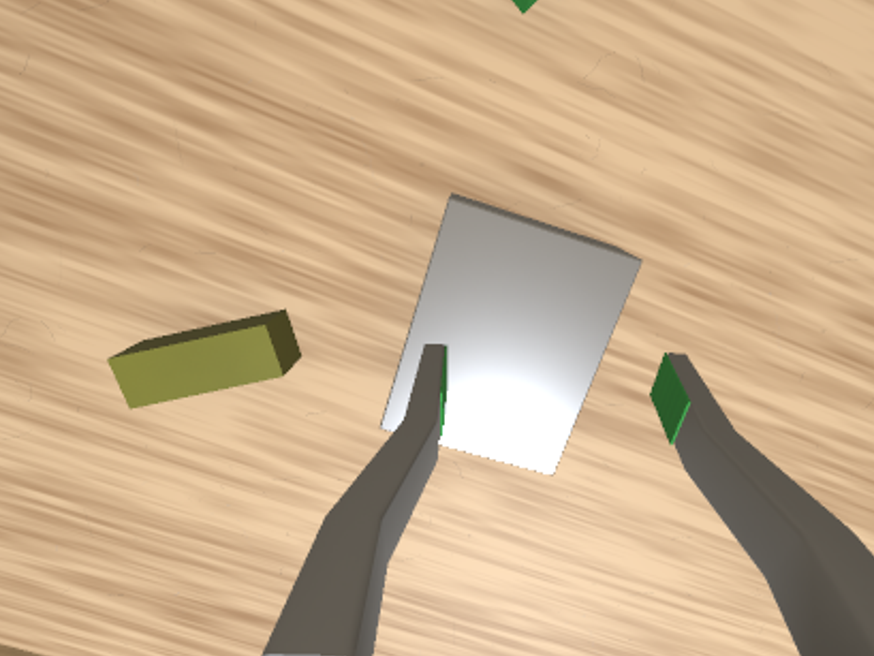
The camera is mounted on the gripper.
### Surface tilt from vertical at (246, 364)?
Around 90 deg

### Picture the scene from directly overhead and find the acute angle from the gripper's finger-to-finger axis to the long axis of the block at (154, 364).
Around 15 deg

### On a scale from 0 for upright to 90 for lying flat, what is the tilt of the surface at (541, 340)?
Around 90 deg

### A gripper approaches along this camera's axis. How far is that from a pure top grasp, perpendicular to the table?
Around 20 deg

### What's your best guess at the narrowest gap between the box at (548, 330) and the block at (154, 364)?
Around 5.1 cm

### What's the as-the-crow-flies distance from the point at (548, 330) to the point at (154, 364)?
Around 18.4 cm

